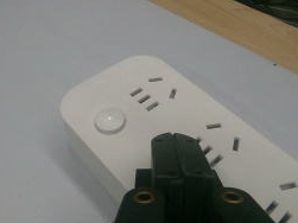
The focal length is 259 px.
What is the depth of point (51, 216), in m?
0.133
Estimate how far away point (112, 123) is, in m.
0.126
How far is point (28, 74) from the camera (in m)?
0.191
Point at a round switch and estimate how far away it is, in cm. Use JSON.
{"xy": [108, 120], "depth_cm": 12.7}
